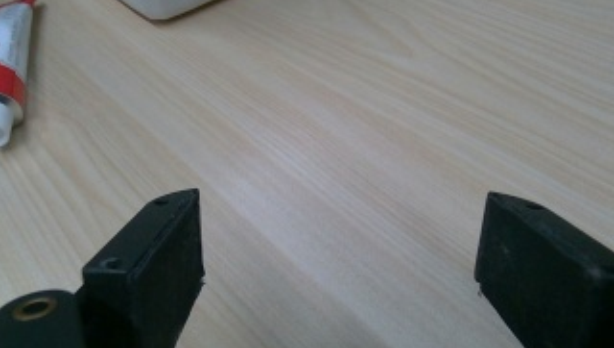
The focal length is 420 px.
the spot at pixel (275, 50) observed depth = 233 mm
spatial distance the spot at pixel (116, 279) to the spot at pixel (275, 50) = 191 mm
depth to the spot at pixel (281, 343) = 132 mm
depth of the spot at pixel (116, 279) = 62 mm
